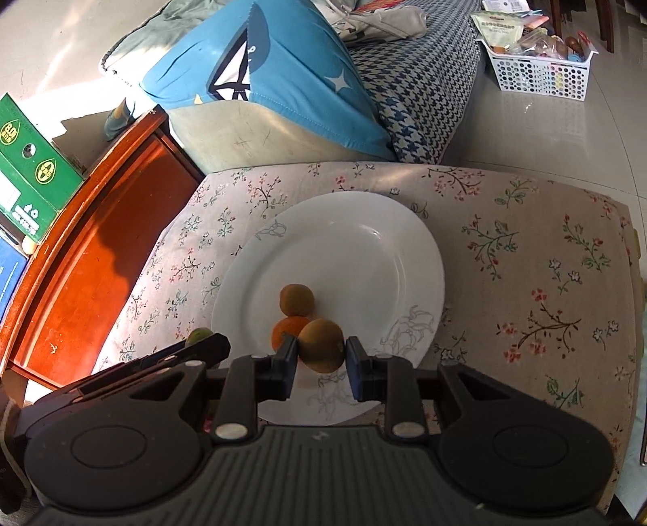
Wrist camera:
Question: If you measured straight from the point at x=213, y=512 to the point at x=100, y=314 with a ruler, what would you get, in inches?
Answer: I'd say 18.8 inches.

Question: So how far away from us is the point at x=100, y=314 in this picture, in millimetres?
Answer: Maybe 381 millimetres.

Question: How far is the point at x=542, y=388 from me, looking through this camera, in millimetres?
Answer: I'd say 138 millimetres.

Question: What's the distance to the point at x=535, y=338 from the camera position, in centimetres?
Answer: Around 15.5 centimetres.

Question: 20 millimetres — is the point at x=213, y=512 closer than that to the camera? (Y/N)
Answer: N

